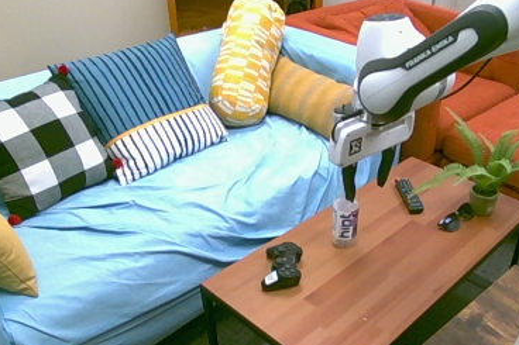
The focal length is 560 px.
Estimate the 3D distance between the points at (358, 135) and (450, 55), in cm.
27.8
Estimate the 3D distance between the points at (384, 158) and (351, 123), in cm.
14.9
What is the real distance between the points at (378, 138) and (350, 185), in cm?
10.3
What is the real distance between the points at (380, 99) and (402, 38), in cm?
13.5
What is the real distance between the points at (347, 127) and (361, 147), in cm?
5.5
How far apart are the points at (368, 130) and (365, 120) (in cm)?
2.4
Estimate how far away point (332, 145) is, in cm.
100.4
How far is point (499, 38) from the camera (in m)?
0.722
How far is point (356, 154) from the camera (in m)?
1.022
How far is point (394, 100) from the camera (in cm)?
83.4
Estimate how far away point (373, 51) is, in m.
0.924
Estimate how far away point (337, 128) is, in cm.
97.9
